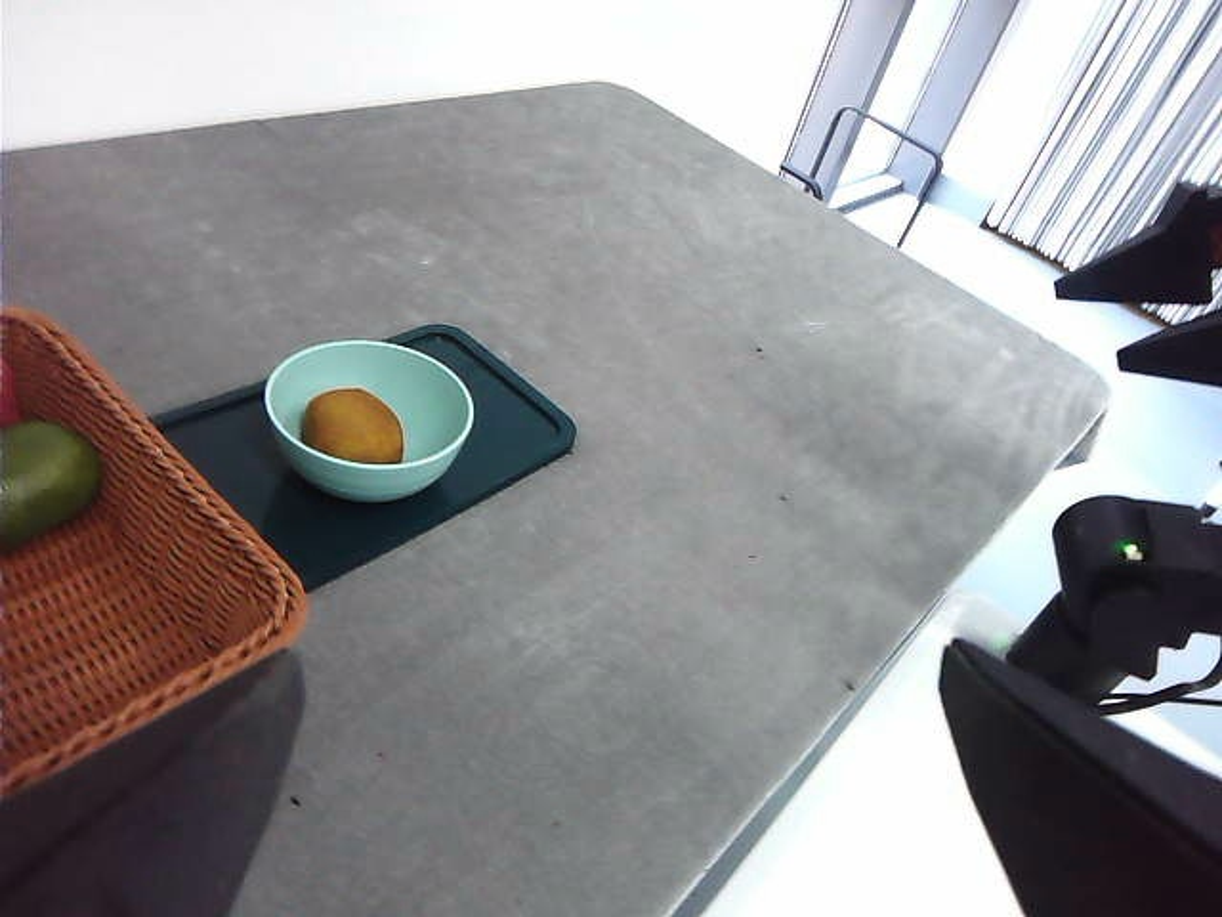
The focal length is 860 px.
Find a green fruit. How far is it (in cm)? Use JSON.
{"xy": [48, 463], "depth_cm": 42.9}
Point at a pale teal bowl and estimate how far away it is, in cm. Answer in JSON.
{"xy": [430, 400], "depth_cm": 57.3}
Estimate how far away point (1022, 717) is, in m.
0.099
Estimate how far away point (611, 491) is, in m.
0.611
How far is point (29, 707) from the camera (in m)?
0.390
